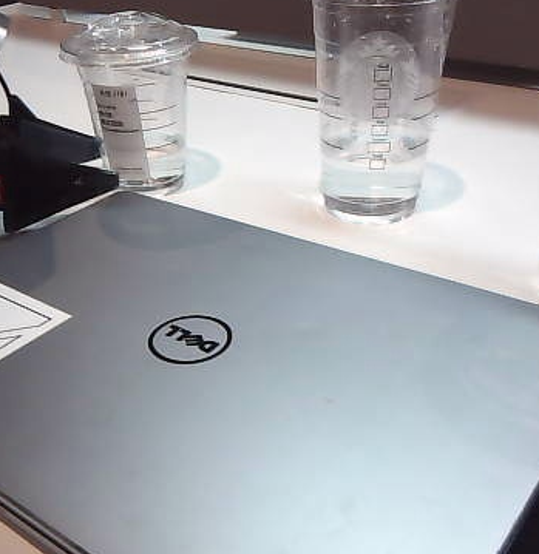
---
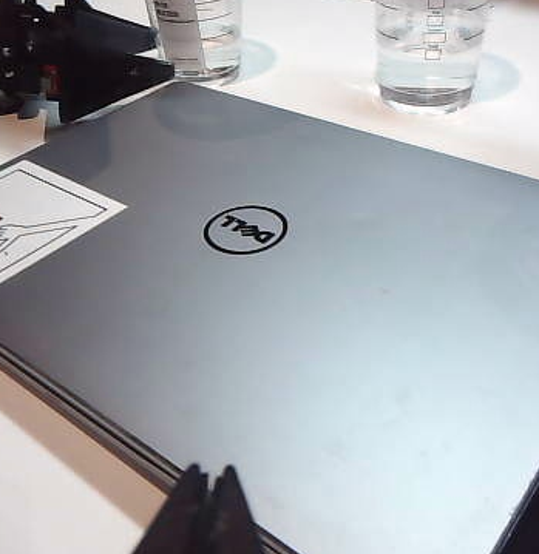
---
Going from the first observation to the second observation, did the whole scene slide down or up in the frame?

up

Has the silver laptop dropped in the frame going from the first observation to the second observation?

no

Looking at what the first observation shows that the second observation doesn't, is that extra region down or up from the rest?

up

